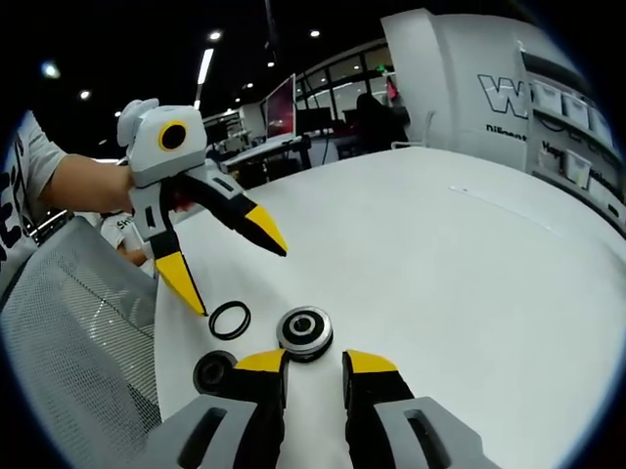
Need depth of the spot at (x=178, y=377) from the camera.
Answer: 5.0 inches
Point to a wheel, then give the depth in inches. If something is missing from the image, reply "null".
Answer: (x=304, y=331), 5.4 inches
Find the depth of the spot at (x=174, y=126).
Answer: 4.6 inches
